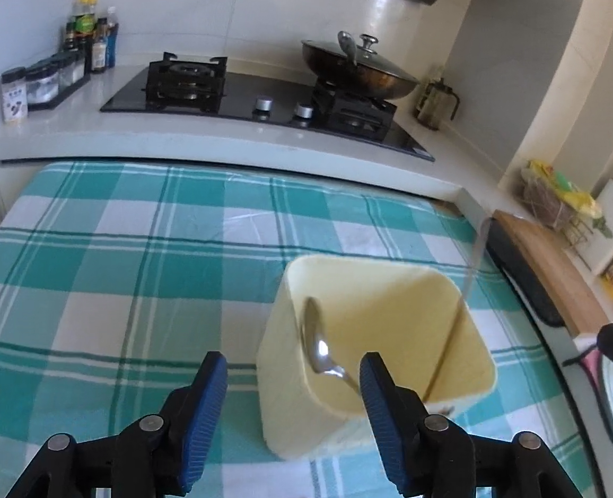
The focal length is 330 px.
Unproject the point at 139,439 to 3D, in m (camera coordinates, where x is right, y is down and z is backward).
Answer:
(-0.041, 0.047, -0.064)

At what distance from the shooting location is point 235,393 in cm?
27.1

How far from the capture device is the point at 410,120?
1.037 m

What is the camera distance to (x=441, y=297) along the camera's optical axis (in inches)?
10.92

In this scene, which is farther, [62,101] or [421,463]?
[62,101]

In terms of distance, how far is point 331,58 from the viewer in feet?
2.135

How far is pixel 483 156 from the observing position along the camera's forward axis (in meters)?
0.879

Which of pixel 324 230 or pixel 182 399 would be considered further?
pixel 324 230

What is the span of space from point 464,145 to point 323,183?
64.2cm

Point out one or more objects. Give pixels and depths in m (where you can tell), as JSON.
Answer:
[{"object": "holder", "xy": [321, 425], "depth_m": 0.172}, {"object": "cloth", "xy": [93, 297], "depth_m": 0.293}, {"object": "spoon", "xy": [318, 345]}]

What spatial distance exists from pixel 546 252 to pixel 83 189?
855 mm

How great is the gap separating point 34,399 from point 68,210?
28.1cm

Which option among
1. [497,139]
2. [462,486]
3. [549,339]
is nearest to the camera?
[462,486]

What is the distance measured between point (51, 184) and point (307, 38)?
87.1 cm

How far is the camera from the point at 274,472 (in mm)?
225

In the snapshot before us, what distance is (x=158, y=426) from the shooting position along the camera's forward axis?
2.72 inches

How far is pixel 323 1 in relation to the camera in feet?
2.703

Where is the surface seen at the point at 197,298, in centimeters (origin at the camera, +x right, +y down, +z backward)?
(-11.7, 5.3, -33.7)
